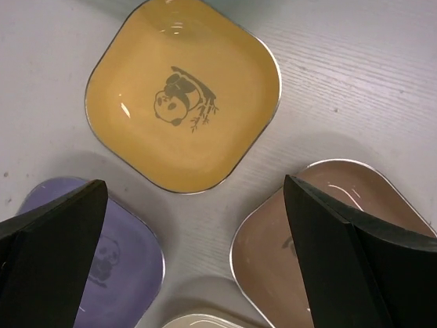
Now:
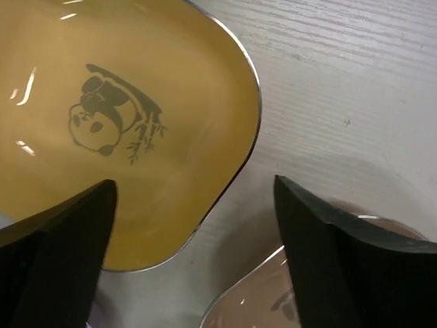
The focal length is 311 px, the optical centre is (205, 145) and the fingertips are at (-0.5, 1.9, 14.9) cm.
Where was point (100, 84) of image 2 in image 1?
[178, 78]
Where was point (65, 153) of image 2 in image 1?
[149, 122]
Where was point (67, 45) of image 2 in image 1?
[161, 54]
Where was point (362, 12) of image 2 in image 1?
[343, 43]
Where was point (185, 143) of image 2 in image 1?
[229, 118]
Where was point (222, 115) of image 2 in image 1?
[254, 101]
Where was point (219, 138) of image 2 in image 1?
[250, 116]
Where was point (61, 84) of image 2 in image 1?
[153, 78]
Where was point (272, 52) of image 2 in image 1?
[287, 65]
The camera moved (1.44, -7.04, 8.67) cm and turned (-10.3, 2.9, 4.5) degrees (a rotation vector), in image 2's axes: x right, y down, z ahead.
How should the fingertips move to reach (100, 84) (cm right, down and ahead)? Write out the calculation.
Match in image 1: (178, 78)
Lens distortion: small
Corrected for the turn = (178, 78) rotated by (10.3, -2.9, -4.5) degrees = (152, 19)
Shift in y = 19 - 84 = -65 px
Pixels from centre = 19 - 145 = -126 px
Depth = (focal length · move down - pixels from centre · move ahead) / shift = (311 · (-7.04) - (-126) · 8.67) / (-65) = (-2189.44 - (-1092.42)) / (-65) = -1097.02 / (-65) = 16.9 cm
Right of the camera = (x - centre x) · depth / focal length = (100 - 205) · 16.9 / 311 = -5.7 cm
Down from the camera = (y - centre y) · depth / focal length = (84 - 145) · 16.9 / 311 = -3.3 cm
From the fingertips = (right, down, depth) - fingertips = (-5.7, -3.3, 16.9) - (-0.5, 1.9, 14.9) = (-5.2, -5.2, 2.0) cm
If I closed now, would that point be between the fingertips? no
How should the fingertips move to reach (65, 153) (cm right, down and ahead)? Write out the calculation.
Match in image 1: (149, 122)
Lens distortion: small
Corrected for the turn = (149, 122) rotated by (10.3, -2.9, -4.5) degrees = (127, 69)
Shift in y = 69 - 153 = -84 px
Pixels from centre = 69 - 145 = -76 px
Depth = (focal length · move down - pixels from centre · move ahead) / shift = (311 · (-7.04) - (-76) · 8.67) / (-84) = (-2189.44 - (-658.92)) / (-84) = -1530.52 / (-84) = 18.2 cm
Right of the camera = (x - centre x) · depth / focal length = (65 - 205) · 18.2 / 311 = -8.2 cm
Down from the camera = (y - centre y) · depth / focal length = (153 - 145) · 18.2 / 311 = 0.5 cm
From the fingertips = (right, down, depth) - fingertips = (-8.2, 0.5, 18.2) - (-0.5, 1.9, 14.9) = (-7.7, -1.4, 3.3) cm
If I closed now, would that point be between the fingertips? no
